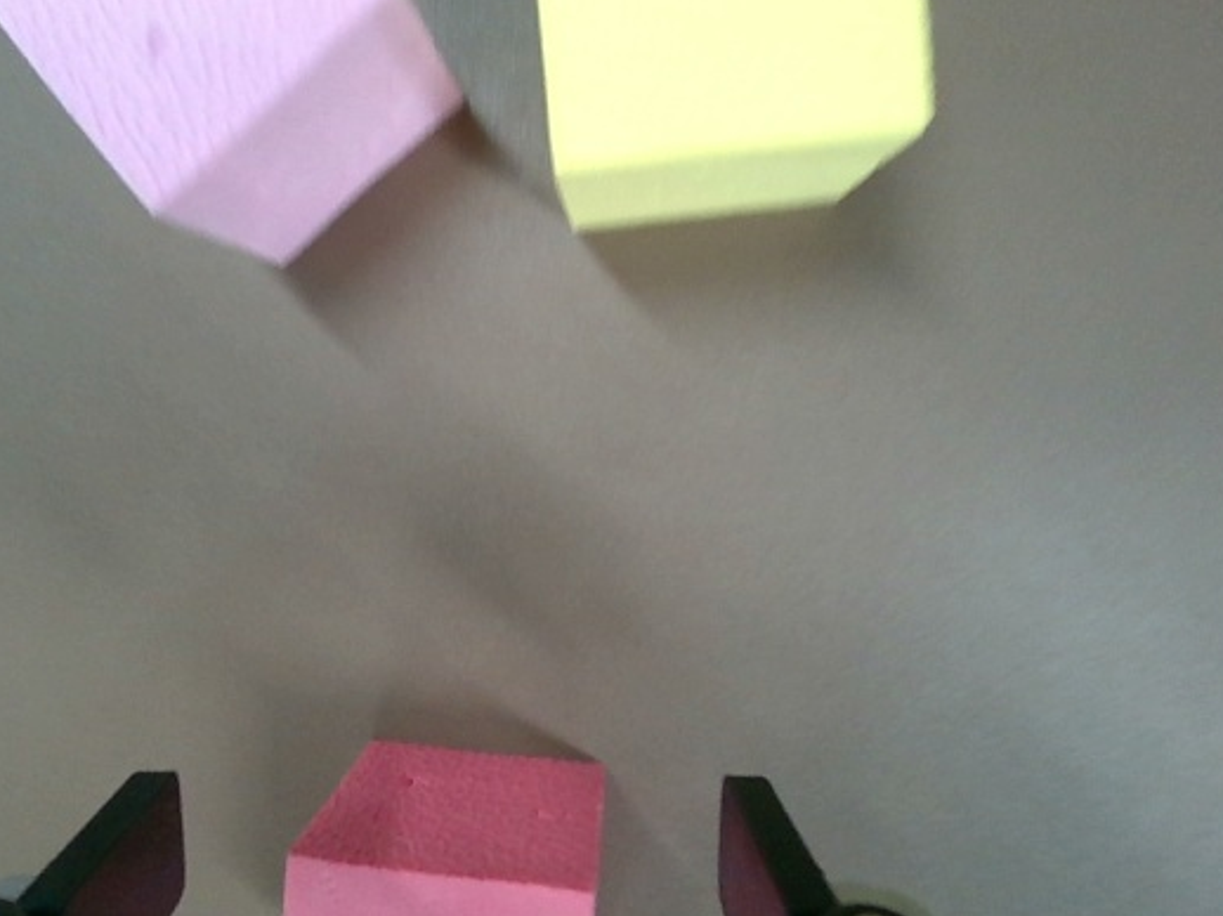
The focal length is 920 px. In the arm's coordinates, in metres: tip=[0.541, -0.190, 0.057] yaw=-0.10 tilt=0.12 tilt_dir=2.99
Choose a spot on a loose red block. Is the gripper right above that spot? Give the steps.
Loose red block: pixel (442, 912)
Going straight down, the gripper lands at: (496, 712)
Error right in the picture ≈ -0.002 m
Error up in the picture ≈ -0.019 m
Picture right, in the arm's axes = (cos(yaw), sin(yaw)) = (cos(-0.10), sin(-0.10)) = (0.995, -0.100)
Picture up, in the arm's axes = (-sin(yaw), cos(yaw)) = (0.100, 0.995)
Move = error right · picture right + error up · picture up = -0.002 · (0.995, -0.100) + (-0.019) · (0.100, 0.995) = (-0.004, -0.019) m
Goal = tip + move = (0.541, -0.190) + (-0.004, -0.019) = (0.537, -0.209) m
Distance to move = √((-0.004)² + (-0.019)²) = 0.019 m
Lined up (within 0.02 m)? 0.019 < 0.02, so yes
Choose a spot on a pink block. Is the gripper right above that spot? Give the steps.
Pink block: pixel (204, 62)
Going straight down, the gripper lands at: (496, 712)
Error right in the picture ≈ -0.040 m
Error up in the picture ≈ 0.136 m
Picture right, in the arm's axes = (cos(yaw), sin(yaw)) = (cos(-0.10), sin(-0.10)) = (0.995, -0.100)
Picture up, in the arm's axes = (-sin(yaw), cos(yaw)) = (0.100, 0.995)
Move = error right · picture right + error up · picture up = -0.040 · (0.995, -0.100) + 0.136 · (0.100, 0.995) = (-0.026, 0.139) m
Goal = tip + move = (0.541, -0.190) + (-0.026, 0.139) = (0.515, -0.051) m
Distance to move = √((-0.026)² + 0.139²) = 0.141 m
Lined up (within 0.02 m)? 0.141 ≥ 0.02, so no
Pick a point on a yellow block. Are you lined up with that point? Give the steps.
Yellow block: pixel (726, 48)
Going straight down, the gripper lands at: (496, 712)
Error right in the picture ≈ 0.048 m
Error up in the picture ≈ 0.131 m
Picture right, in the arm's axes = (cos(yaw), sin(yaw)) = (cos(-0.10), sin(-0.10)) = (0.995, -0.100)
Picture up, in the arm's axes = (-sin(yaw), cos(yaw)) = (0.100, 0.995)
Move = error right · picture right + error up · picture up = 0.048 · (0.995, -0.100) + 0.131 · (0.100, 0.995) = (0.061, 0.126) m
Goal = tip + move = (0.541, -0.190) + (0.061, 0.126) = (0.602, -0.064) m
Distance to move = √(0.061² + 0.126²) = 0.140 m
Lined up (within 0.02 m)? 0.140 ≥ 0.02, so no
